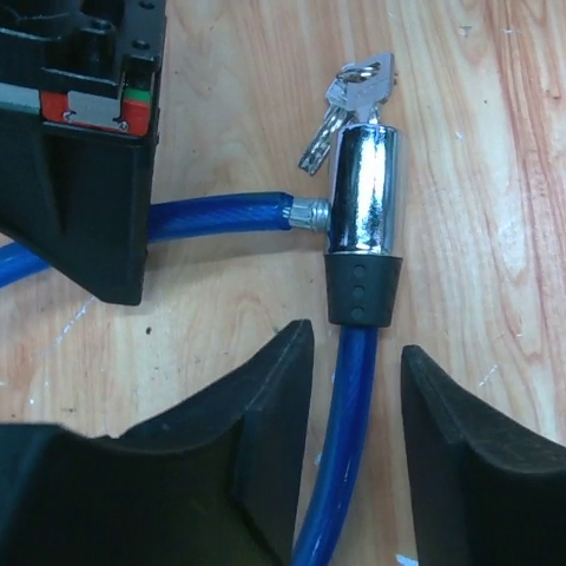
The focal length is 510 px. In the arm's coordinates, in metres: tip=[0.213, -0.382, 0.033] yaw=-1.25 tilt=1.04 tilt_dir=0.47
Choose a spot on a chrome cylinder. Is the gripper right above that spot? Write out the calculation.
Chrome cylinder: at (367, 206)
Going straight down, the gripper lands at: (356, 352)
Offset right in the picture ≈ 0.006 m
Offset up in the picture ≈ 0.043 m
Picture right, in the arm's axes = (cos(yaw), sin(yaw)) = (cos(-1.25), sin(-1.25)) = (0.315, -0.949)
Picture up, in the arm's axes = (-sin(yaw), cos(yaw)) = (0.949, 0.315)
Move = offset right × picture right + offset up × picture up = 0.006 × (0.315, -0.949) + 0.043 × (0.949, 0.315) = (0.043, 0.008) m
Goal = tip + move = (0.213, -0.382) + (0.043, 0.008) = (0.256, -0.374) m
Distance to move = √(0.043² + 0.008²) = 0.044 m
Lined up (within 0.02 m)? 0.044 ≥ 0.02, so no
